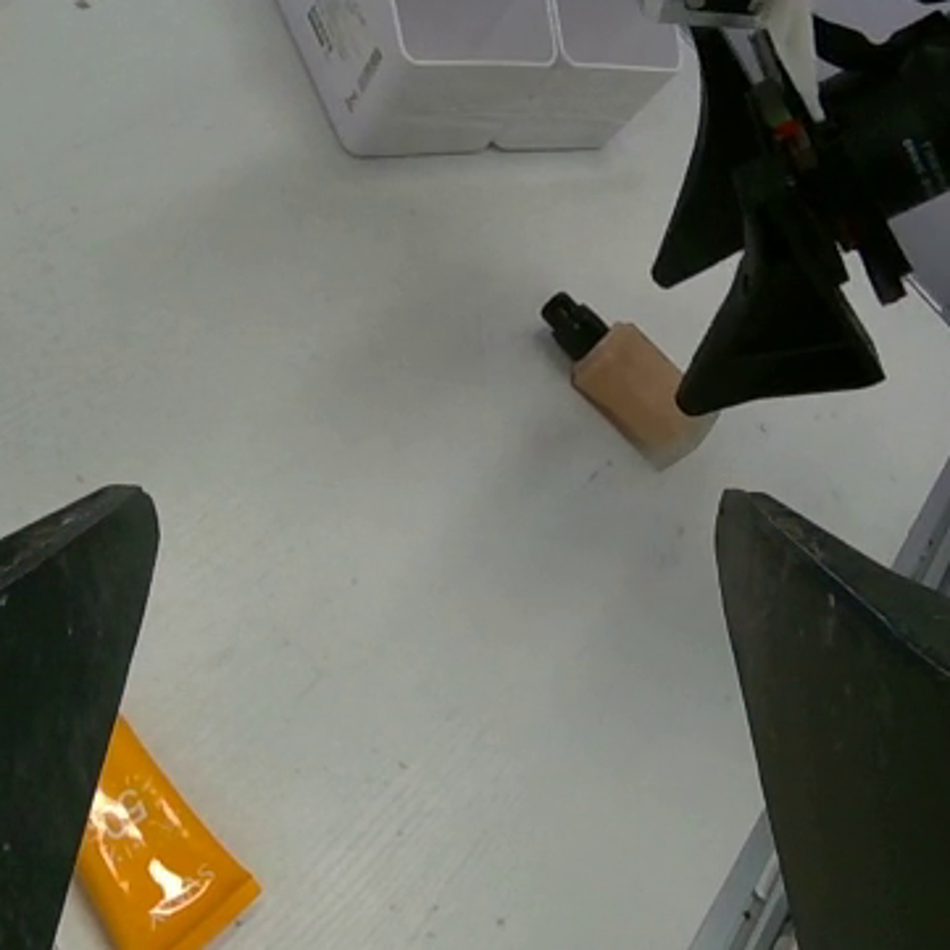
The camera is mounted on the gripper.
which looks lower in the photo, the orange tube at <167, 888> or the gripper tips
the orange tube at <167, 888>
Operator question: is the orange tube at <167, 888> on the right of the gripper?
no
